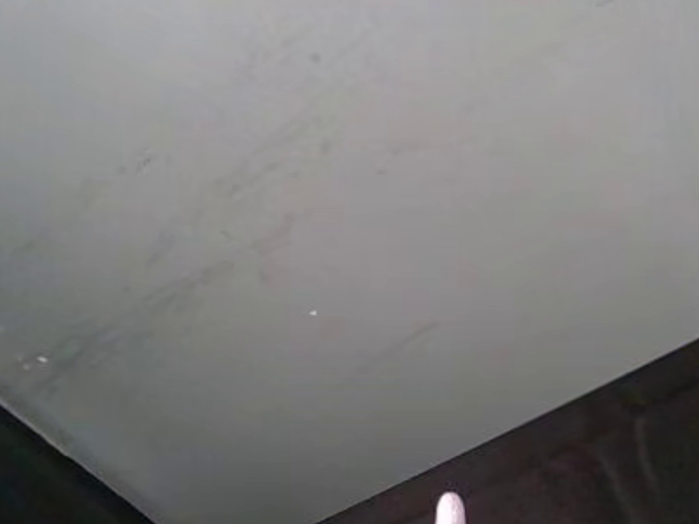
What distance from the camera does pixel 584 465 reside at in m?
0.383

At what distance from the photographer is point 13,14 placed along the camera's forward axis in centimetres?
68.5

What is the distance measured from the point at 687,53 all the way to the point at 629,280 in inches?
9.34

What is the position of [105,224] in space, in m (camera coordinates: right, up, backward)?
(-0.264, 0.040, -0.776)

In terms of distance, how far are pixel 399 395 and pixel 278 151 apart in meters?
0.329

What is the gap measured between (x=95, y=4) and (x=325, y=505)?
66.5 centimetres

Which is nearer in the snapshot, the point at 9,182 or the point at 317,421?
the point at 9,182

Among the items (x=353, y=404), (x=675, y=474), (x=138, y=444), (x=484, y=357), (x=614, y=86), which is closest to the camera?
(x=675, y=474)

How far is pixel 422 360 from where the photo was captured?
0.808 metres

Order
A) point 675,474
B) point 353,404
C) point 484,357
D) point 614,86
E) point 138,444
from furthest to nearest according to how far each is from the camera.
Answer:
1. point 138,444
2. point 353,404
3. point 484,357
4. point 614,86
5. point 675,474

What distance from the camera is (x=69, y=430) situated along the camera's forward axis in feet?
3.049

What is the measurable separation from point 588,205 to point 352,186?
24.3 cm

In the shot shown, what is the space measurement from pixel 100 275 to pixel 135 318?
64mm

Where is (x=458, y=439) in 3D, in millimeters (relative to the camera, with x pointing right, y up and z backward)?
(140, -227, -857)

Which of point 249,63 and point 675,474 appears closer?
point 675,474

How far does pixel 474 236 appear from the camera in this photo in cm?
72.9

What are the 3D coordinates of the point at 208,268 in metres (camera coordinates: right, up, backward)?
(-0.156, -0.008, -0.785)

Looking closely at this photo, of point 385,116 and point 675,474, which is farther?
point 385,116

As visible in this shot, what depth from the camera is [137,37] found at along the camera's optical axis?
680 millimetres

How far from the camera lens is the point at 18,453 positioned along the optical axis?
0.883 metres

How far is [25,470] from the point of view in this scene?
0.886m

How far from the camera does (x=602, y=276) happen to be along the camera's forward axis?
73.1 cm

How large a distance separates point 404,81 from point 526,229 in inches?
7.80
